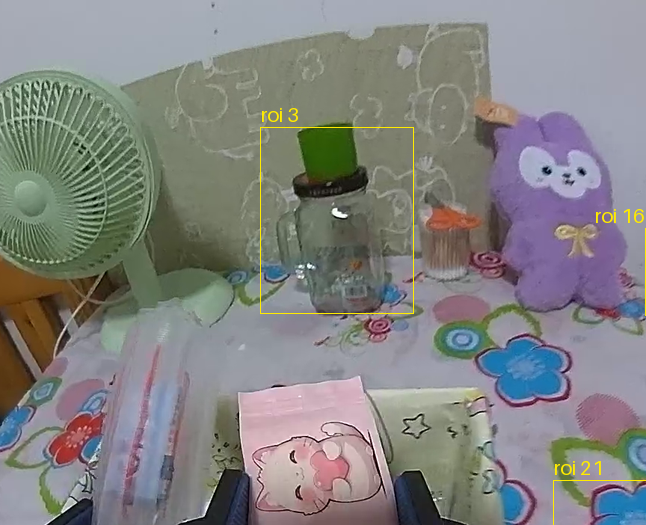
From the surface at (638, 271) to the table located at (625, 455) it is 38.5 centimetres.
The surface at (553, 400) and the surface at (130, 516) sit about 30.9 centimetres from each other.
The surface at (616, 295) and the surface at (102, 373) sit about 54.8 centimetres from each other.
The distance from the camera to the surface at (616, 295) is 39.9 centimetres.
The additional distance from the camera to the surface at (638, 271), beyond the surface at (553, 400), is 22.2 centimetres.
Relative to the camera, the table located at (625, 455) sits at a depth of 24.7 centimetres.
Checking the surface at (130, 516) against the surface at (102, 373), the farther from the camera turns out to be the surface at (102, 373).
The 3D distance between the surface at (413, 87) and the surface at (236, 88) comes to 20.3 centimetres.
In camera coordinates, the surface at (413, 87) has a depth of 49.7 centimetres.
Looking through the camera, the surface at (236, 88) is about 52.4 centimetres away.
